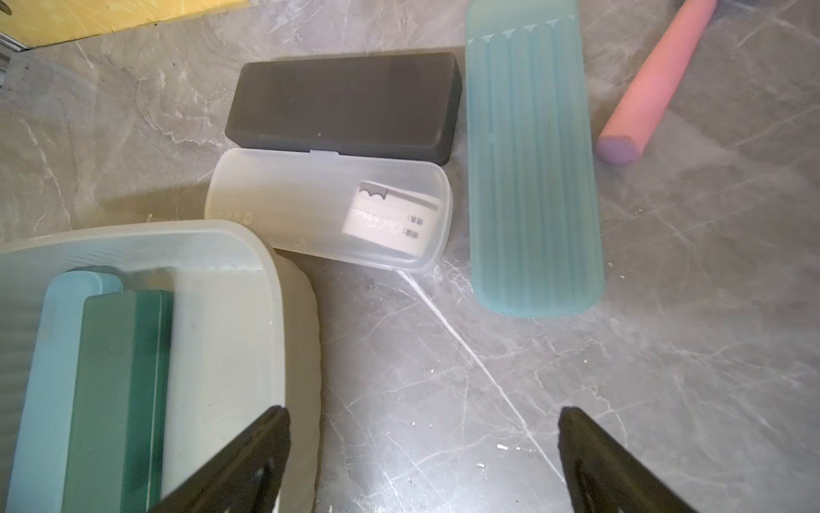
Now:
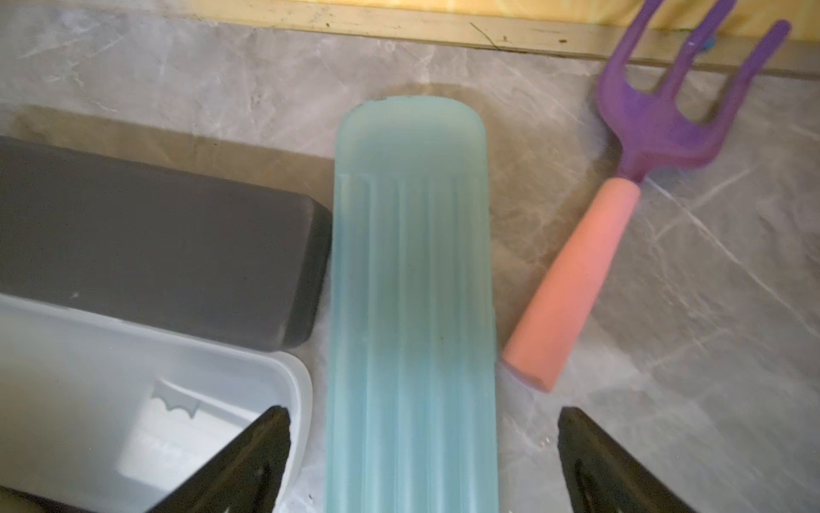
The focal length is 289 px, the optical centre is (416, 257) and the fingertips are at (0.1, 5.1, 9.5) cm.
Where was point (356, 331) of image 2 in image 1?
[486, 136]
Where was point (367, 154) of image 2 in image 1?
[486, 21]
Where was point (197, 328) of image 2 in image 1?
[383, 146]
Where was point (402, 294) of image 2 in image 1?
[517, 113]
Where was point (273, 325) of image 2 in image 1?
[433, 131]
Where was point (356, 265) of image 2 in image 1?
[482, 98]
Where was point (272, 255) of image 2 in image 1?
[429, 93]
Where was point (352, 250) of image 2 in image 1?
[479, 88]
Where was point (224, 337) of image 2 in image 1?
[399, 150]
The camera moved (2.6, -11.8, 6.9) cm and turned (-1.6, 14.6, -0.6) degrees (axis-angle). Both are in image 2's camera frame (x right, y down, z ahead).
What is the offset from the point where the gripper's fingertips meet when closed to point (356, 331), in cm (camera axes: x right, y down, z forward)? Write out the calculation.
Match in image 1: (486, 136)
Lens distortion: small, but non-square pixels can throw off triangulation
Depth by eye ~ 14.1 cm
Right of the camera ~ -2.9 cm
Down from the camera ~ 3.4 cm
From the fingertips = (right, down, depth) - fingertips = (-2.9, 3.4, 14.1) - (0.1, 5.1, 9.5) = (-3.0, -1.7, 4.6) cm
Is that point where the fingertips would close? no
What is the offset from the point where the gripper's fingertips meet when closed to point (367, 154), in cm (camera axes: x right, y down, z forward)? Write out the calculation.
Match in image 1: (486, 21)
Lens distortion: small, but non-square pixels can throw off triangulation
Depth by eye ~ 15.7 cm
Right of the camera ~ -2.7 cm
Down from the camera ~ -5.2 cm
From the fingertips = (right, down, depth) - fingertips = (-2.7, -5.2, 15.7) - (0.1, 5.1, 9.5) = (-2.8, -10.3, 6.2) cm
Is that point where the fingertips would close? no
